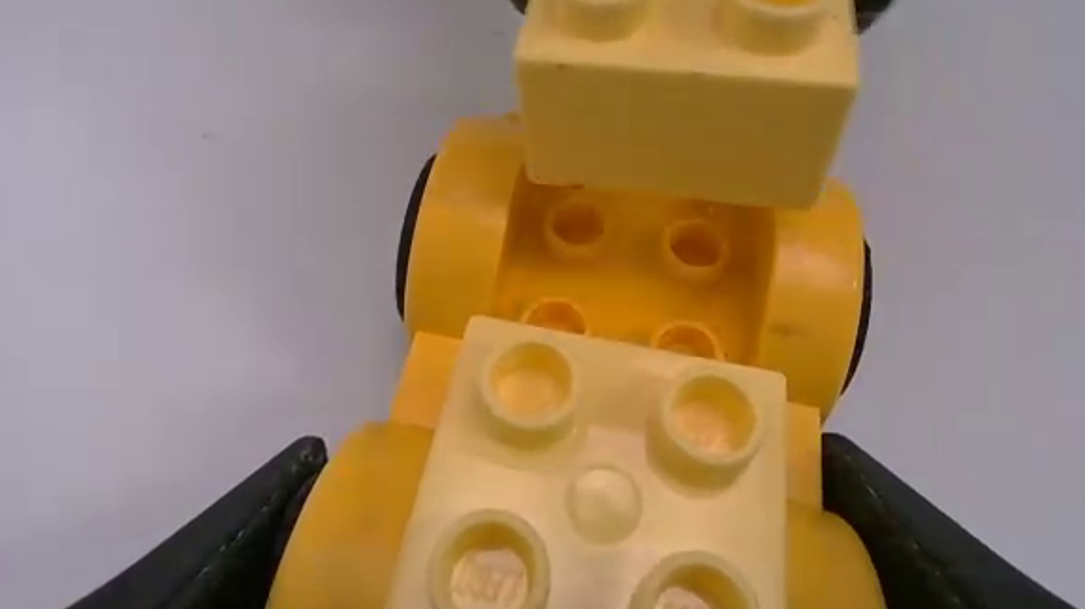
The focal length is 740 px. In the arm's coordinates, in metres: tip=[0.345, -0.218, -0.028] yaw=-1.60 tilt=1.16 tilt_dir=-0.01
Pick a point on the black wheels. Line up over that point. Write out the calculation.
Black wheels: at (864, 327)
Going straight down, the gripper lands at: (559, 480)
Gap right in the picture ≈ 0.041 m
Gap up in the picture ≈ 0.016 m
Picture right, in the arm's axes = (cos(yaw), sin(yaw)) = (cos(-1.60), sin(-1.60)) = (-0.029, -1.000)
Picture up, in the arm's axes = (-sin(yaw), cos(yaw)) = (1.000, -0.029)
Move = gap right × picture right + gap up × picture up = 0.041 × (-0.029, -1.000) + 0.016 × (1.000, -0.029) = (0.015, -0.041) m
Target = tip + move = (0.345, -0.218) + (0.015, -0.041) = (0.360, -0.259) m
Distance to move = √(0.015² + (-0.041)²) = 0.044 m
Lined up to begin with (within 0.02 m)? 0.044 ≥ 0.02, so no
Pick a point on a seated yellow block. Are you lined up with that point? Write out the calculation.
Seated yellow block: at (600, 495)
Going straight down, the gripper lands at: (559, 480)
Gap right in the picture ≈ 0.004 m
Gap up in the picture ≈ -0.013 m
Picture right, in the arm's axes = (cos(yaw), sin(yaw)) = (cos(-1.60), sin(-1.60)) = (-0.029, -1.000)
Picture up, in the arm's axes = (-sin(yaw), cos(yaw)) = (1.000, -0.029)
Move = gap right × picture right + gap up × picture up = 0.004 × (-0.029, -1.000) + (-0.013) × (1.000, -0.029) = (-0.013, -0.004) m
Target = tip + move = (0.345, -0.218) + (-0.013, -0.004) = (0.332, -0.222) m
Distance to move = √((-0.013)² + (-0.004)²) = 0.014 m
Lined up (within 0.02 m)? 0.014 < 0.02, so yes
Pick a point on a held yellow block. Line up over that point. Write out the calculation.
Held yellow block: at (681, 124)
Going straight down, the gripper lands at: (559, 480)
Gap right in the picture ≈ 0.014 m
Gap up in the picture ≈ 0.019 m
Picture right, in the arm's axes = (cos(yaw), sin(yaw)) = (cos(-1.60), sin(-1.60)) = (-0.029, -1.000)
Picture up, in the arm's axes = (-sin(yaw), cos(yaw)) = (1.000, -0.029)
Move = gap right × picture right + gap up × picture up = 0.014 × (-0.029, -1.000) + 0.019 × (1.000, -0.029) = (0.019, -0.015) m
Target = tip + move = (0.345, -0.218) + (0.019, -0.015) = (0.364, -0.233) m
Distance to move = √(0.019² + (-0.015)²) = 0.024 m
Lined up to begin with (within 0.02 m)? 0.024 ≥ 0.02, so no
